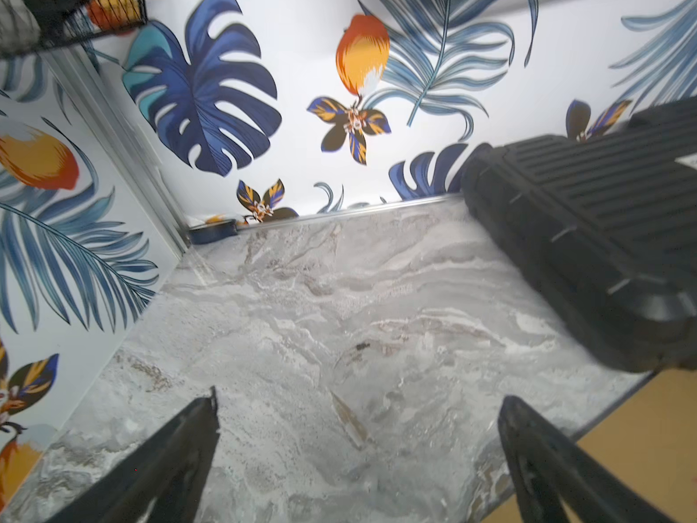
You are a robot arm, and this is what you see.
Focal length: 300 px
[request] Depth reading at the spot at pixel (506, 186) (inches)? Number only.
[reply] 12.8
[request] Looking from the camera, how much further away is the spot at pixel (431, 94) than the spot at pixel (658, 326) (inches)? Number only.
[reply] 8.1
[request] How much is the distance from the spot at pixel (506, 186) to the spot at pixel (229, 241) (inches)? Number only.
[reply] 16.3
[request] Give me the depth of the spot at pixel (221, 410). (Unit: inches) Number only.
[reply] 11.1
